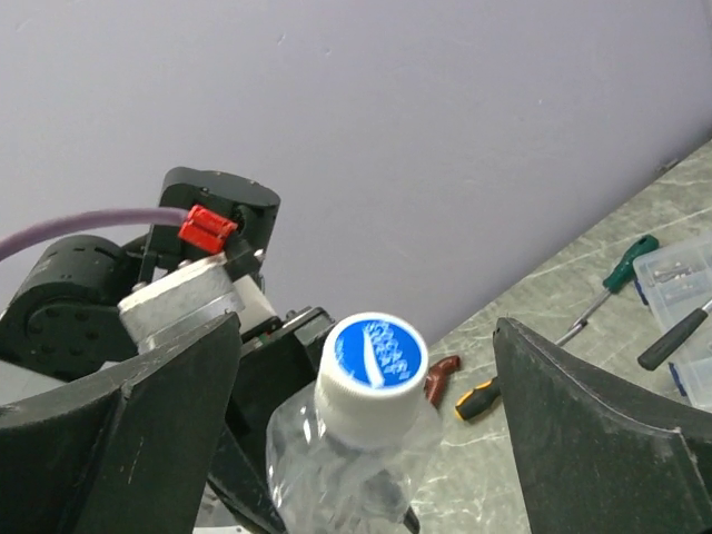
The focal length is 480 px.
[request] In this picture, how far from the camera is point (567, 270)?
a. 0.97 m
b. 0.66 m
[reply] b.
[request] I'd like the distance from the camera to point (188, 117).
a. 0.54 m
b. 1.05 m
[reply] a.
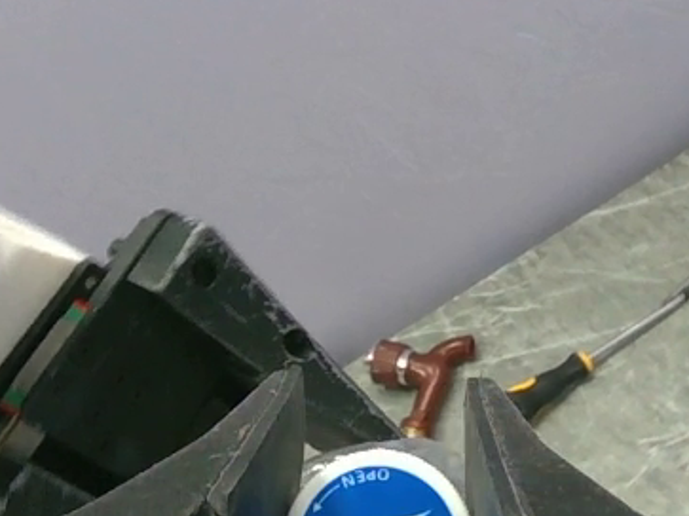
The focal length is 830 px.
[request] In this picture, how far from the camera is point (473, 2)?
a. 0.60 m
b. 0.35 m
[reply] a.
[request] I'd like the distance from the camera to point (304, 46).
a. 0.58 m
b. 0.84 m
[reply] a.
